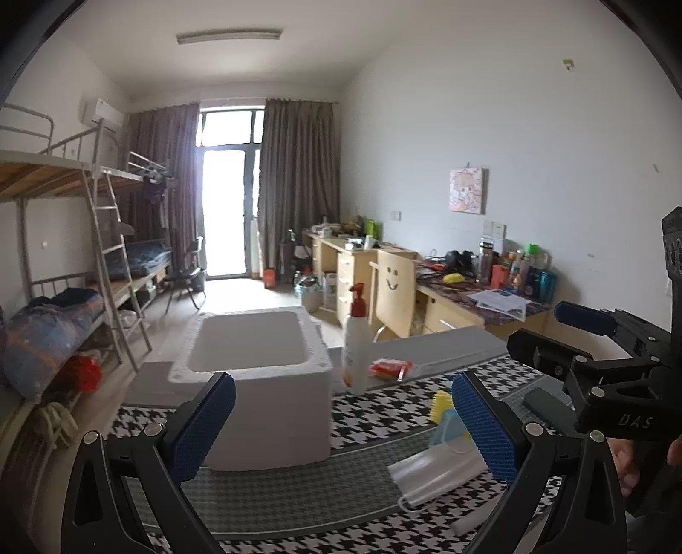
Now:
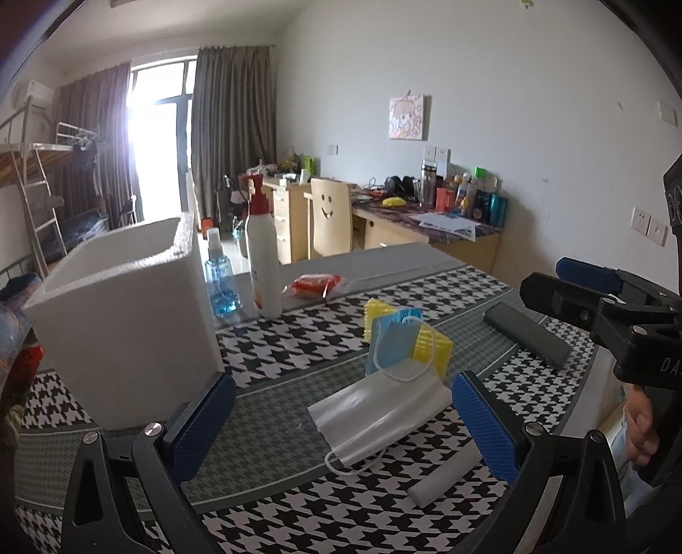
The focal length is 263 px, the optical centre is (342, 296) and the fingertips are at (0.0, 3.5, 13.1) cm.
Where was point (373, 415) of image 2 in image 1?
[434, 474]
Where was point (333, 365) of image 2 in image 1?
[406, 436]
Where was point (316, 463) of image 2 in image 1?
[391, 504]
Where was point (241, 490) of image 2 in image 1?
[336, 520]
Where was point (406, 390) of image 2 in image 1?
[458, 458]
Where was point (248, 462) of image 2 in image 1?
[342, 501]
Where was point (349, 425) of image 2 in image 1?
[416, 480]
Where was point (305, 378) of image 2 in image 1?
[385, 445]
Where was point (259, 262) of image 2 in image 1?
[355, 353]
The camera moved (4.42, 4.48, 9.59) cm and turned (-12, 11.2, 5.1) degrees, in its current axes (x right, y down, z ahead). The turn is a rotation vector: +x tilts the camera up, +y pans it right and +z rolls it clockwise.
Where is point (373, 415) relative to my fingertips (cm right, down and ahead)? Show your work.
In image 1: (434, 474)
Lens distortion: too large to triangulate
Estimated depth ≈ 19.2 cm
Right of the camera ≈ 2.5 cm
Down from the camera ≈ 9.4 cm
From the fingertips = (right, down, depth) - fingertips = (2.5, 9.4, 19.2) - (0.0, 3.5, 13.1) = (2.5, 5.9, 6.1) cm
If I closed now, would that point be between the fingertips? no
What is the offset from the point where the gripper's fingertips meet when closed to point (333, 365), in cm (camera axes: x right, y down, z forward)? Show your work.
In image 1: (406, 436)
Lens distortion: too large to triangulate
Estimated depth ≈ 27.1 cm
Right of the camera = (x - centre x) × depth / focal length = (333 - 342) × 27.1 / 263 = -0.9 cm
Down from the camera = (y - centre y) × depth / focal length = (365 - 296) × 27.1 / 263 = 7.1 cm
From the fingertips = (right, down, depth) - fingertips = (-0.9, 7.1, 27.1) - (0.0, 3.5, 13.1) = (-0.9, 3.6, 14.0) cm
If I closed now, would that point be between the fingertips? no
